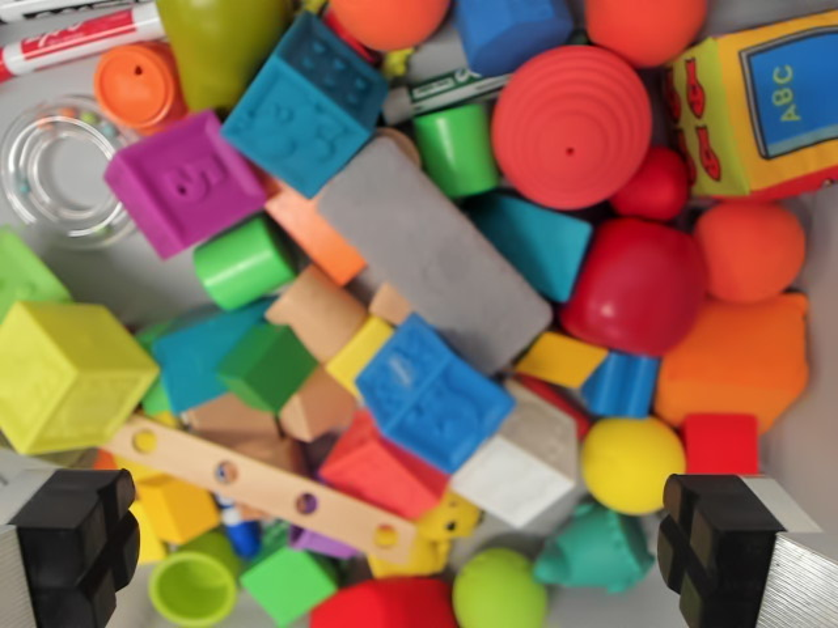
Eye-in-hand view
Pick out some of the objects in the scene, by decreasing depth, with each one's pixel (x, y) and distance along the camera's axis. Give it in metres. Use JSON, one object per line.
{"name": "green cylinder block", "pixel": [195, 586], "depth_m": 0.457}
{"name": "green cylinder block", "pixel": [600, 547], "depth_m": 0.415}
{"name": "wooden strip with holes", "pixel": [301, 501], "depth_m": 0.405}
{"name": "blue square block", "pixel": [625, 385], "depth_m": 0.399}
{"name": "purple square block", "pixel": [303, 539], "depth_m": 0.398}
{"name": "yellow ball", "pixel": [627, 465], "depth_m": 0.392}
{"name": "blue square block", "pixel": [187, 357], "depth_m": 0.374}
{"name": "green cylinder block", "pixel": [250, 261], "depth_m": 0.369}
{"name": "blue square block", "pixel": [549, 247], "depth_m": 0.361}
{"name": "green cylinder block", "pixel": [455, 145], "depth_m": 0.349}
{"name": "purple square block", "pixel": [183, 185], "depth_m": 0.339}
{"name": "blue square block", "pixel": [427, 401], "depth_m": 0.328}
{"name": "green cylinder block", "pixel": [219, 46], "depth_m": 0.327}
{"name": "gray rectangular block", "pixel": [382, 203], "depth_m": 0.324}
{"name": "yellow-green cube", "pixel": [71, 374], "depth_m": 0.320}
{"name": "blue square block", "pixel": [498, 37], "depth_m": 0.315}
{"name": "blue square block", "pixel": [313, 104], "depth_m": 0.305}

